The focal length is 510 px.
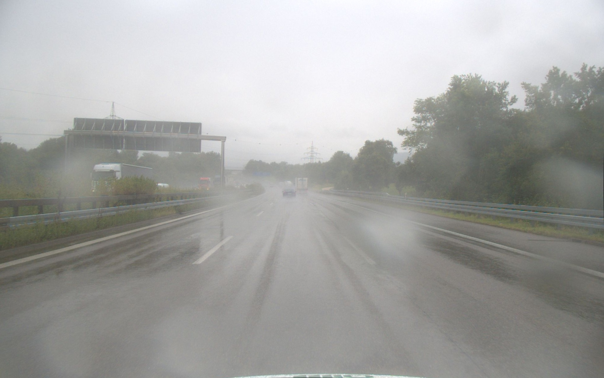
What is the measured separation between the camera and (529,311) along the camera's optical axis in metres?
6.46

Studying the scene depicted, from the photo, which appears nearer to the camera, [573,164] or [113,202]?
[113,202]

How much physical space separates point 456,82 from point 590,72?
19670mm

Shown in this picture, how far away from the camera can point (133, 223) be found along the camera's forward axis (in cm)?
2030

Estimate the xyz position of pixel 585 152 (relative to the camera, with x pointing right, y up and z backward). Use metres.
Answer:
(24.16, 2.75, -44.02)

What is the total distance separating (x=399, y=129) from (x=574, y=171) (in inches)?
1279

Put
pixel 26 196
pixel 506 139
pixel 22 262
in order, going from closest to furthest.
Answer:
pixel 22 262 → pixel 26 196 → pixel 506 139

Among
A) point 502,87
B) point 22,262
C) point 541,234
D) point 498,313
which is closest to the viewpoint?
point 498,313

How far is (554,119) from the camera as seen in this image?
42305 millimetres

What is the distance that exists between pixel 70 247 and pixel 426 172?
6767 centimetres

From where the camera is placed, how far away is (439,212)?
105ft

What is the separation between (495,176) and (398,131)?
2234cm

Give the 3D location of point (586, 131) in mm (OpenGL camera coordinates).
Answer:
(23470, 4350, -42638)

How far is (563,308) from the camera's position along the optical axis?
6563mm

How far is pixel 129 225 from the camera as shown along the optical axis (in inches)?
791

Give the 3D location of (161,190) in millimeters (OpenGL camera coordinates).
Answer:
(-7712, -247, -26875)

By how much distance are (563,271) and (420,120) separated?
213 feet

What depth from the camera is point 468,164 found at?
6102 cm

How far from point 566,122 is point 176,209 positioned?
32.3m

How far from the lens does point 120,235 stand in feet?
52.7

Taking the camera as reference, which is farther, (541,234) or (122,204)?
(122,204)

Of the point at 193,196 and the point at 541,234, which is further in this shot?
the point at 193,196

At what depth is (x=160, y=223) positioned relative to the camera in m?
21.8
